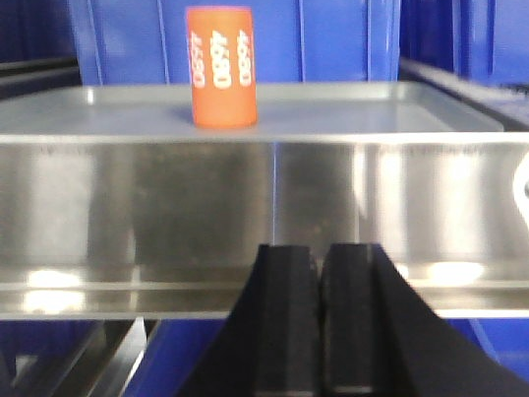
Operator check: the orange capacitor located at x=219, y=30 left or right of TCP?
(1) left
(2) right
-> (1)
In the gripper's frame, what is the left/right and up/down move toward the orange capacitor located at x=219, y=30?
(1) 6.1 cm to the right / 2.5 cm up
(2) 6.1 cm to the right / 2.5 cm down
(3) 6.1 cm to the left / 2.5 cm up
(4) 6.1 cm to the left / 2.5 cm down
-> (3)
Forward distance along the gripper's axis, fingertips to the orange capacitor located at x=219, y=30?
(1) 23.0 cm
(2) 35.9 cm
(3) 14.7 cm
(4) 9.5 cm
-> (1)
